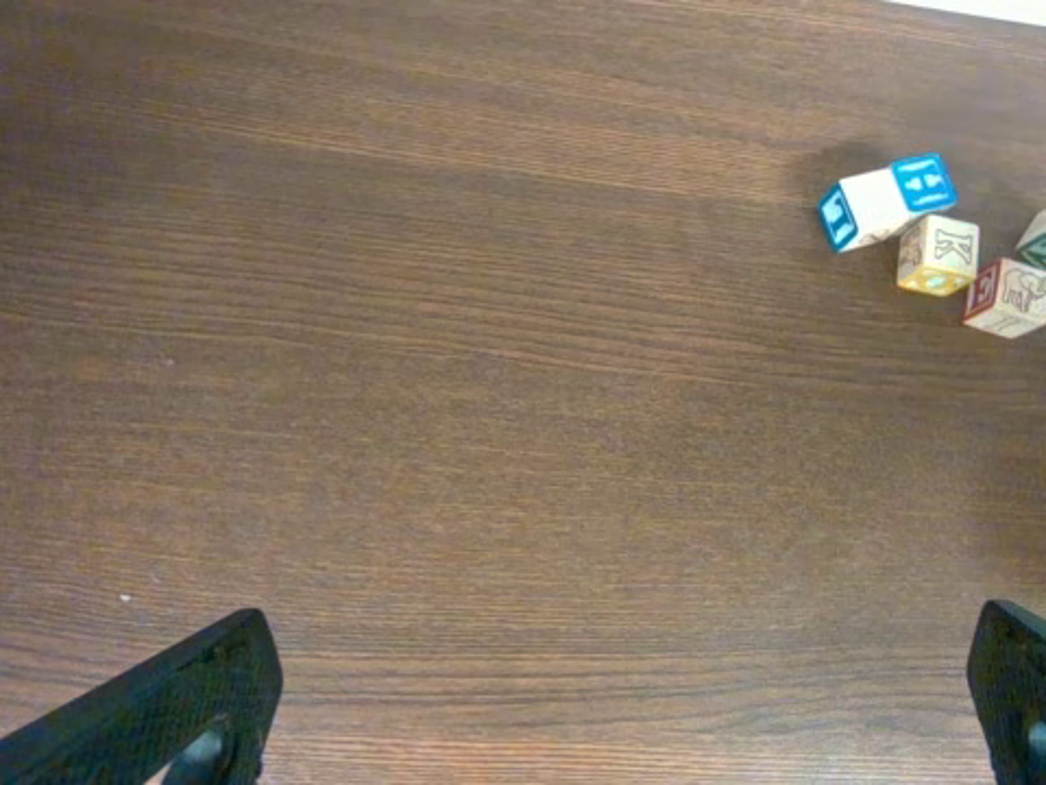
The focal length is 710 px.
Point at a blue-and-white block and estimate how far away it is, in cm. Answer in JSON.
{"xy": [877, 199], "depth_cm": 37.1}
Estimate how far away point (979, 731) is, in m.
0.348
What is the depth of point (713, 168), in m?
0.397
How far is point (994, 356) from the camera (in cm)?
39.5
